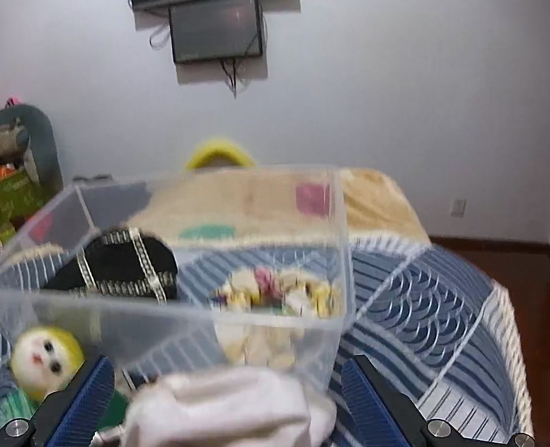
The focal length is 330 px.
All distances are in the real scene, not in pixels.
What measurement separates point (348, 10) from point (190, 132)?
96.0cm

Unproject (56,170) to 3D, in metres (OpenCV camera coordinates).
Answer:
(-1.170, -0.333, 1.532)

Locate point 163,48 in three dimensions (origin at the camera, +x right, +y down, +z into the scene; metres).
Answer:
(-0.481, -0.844, 1.358)

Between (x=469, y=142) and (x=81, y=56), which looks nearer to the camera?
(x=81, y=56)

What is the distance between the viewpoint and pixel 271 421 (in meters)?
0.109

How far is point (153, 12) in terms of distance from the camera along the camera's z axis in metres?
1.277

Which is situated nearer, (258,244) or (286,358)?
(286,358)

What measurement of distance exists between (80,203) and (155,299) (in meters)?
0.158

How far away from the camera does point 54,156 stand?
147.2 cm

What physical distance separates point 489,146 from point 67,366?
6.330 ft

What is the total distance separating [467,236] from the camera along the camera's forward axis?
172.8 centimetres

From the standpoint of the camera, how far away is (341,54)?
4.488 feet

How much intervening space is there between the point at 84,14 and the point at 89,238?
5.301ft

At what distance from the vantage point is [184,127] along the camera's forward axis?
1523 millimetres

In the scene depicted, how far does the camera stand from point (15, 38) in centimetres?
123.4

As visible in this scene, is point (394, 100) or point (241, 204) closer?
point (241, 204)

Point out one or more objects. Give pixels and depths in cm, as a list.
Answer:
- white pouch (229, 434): 10.5 cm

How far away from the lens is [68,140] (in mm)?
1518
